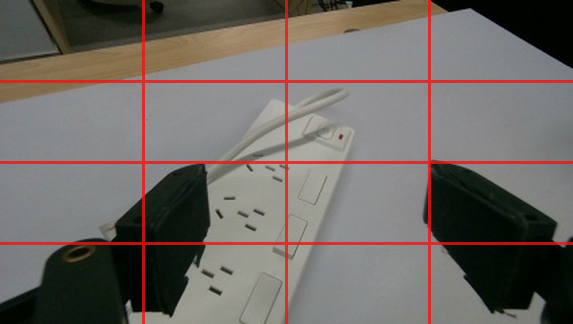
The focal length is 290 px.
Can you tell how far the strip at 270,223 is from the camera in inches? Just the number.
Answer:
7.8
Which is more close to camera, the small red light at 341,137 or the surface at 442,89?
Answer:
small red light at 341,137
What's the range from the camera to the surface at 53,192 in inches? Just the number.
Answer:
8.6
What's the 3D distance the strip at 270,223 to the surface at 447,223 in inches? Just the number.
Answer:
5.1
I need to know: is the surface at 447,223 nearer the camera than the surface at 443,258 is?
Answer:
Yes.
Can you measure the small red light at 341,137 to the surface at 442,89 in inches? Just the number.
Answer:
7.8
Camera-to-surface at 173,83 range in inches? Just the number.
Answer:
12.2
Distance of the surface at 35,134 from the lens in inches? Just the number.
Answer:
9.8
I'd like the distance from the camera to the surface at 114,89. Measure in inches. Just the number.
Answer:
11.6
